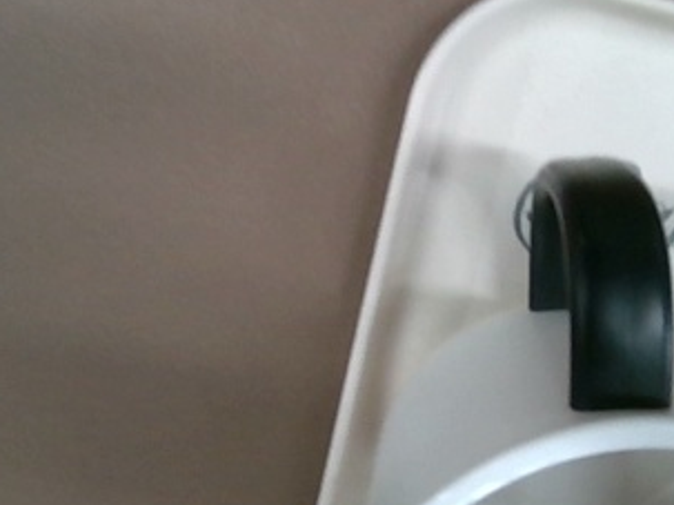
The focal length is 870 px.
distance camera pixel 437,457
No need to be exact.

14 centimeters

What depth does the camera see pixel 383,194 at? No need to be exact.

20 centimeters

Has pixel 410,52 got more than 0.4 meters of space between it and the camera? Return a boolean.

false

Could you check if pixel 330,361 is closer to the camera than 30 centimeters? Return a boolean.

true

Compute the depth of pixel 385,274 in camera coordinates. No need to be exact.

20 centimeters

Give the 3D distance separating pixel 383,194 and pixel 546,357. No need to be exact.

6 centimeters

